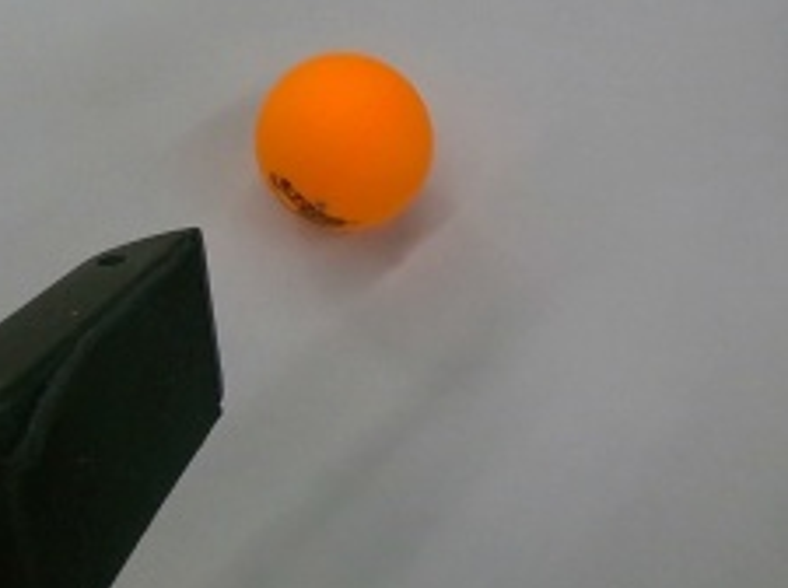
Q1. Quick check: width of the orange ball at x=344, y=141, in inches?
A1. Maybe 1.5 in.

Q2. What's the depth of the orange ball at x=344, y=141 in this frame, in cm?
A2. Maybe 16.0 cm.

